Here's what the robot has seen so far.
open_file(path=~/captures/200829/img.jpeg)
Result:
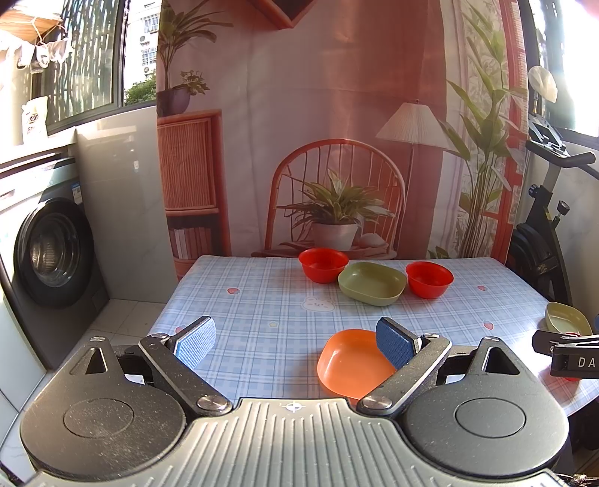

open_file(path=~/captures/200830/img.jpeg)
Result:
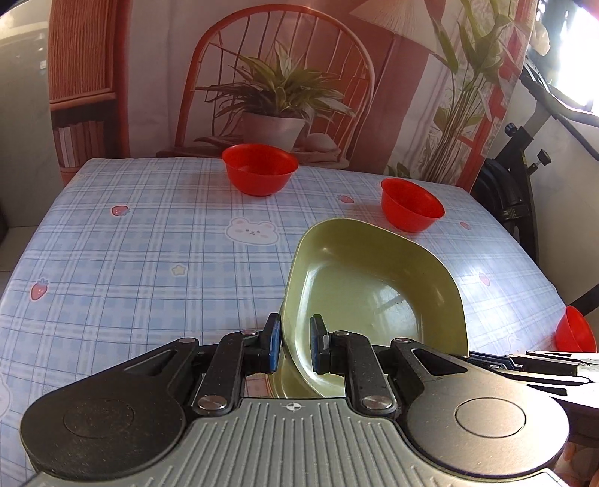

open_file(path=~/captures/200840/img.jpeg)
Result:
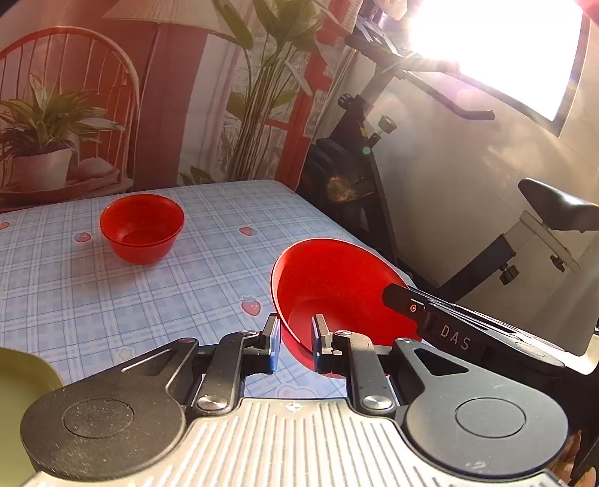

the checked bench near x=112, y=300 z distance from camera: 10.1 inches.
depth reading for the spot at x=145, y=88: 15.9 inches.
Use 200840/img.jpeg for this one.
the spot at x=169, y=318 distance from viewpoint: 10.7 inches.
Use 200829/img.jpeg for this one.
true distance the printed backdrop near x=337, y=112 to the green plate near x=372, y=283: 17.1 inches.
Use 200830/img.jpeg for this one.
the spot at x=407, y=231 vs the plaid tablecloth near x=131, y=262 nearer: The plaid tablecloth near x=131, y=262.
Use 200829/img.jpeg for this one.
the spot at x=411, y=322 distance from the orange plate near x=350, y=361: 6.2 inches.
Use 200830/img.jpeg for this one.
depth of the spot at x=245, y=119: 20.4 inches.
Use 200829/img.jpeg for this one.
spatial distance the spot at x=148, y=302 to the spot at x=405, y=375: 60.6 inches.
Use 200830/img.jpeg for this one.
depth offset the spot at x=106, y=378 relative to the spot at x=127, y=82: -12.9 inches.
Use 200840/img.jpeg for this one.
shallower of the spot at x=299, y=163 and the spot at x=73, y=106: The spot at x=73, y=106.
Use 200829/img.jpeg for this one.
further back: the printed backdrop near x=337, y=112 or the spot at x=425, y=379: The printed backdrop near x=337, y=112.
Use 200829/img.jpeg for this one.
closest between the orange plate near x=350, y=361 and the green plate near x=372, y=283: The orange plate.
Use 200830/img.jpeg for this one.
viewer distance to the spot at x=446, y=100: 22.0 inches.
